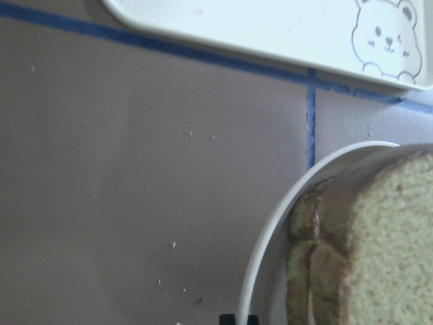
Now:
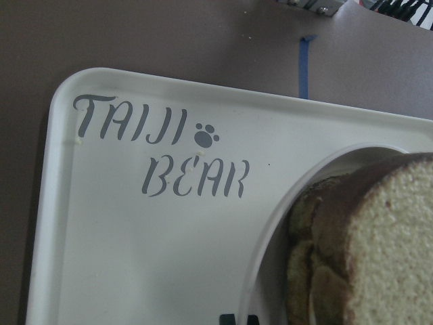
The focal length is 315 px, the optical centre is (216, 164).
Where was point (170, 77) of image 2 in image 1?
out of view
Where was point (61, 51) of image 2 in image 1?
out of view
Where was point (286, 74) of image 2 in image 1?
out of view
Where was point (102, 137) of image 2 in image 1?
out of view
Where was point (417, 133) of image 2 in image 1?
out of view
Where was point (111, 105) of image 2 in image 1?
out of view
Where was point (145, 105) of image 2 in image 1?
out of view
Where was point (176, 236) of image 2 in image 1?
out of view
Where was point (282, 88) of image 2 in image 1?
out of view
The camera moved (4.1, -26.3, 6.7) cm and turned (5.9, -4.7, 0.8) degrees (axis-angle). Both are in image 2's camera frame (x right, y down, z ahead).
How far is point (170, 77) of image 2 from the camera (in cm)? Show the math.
Same point in image 1: out of view, so can't triangulate
Depth ≈ 25.2 cm
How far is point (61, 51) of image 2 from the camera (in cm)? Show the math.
Same point in image 1: out of view, so can't triangulate
Depth ≈ 22.7 cm
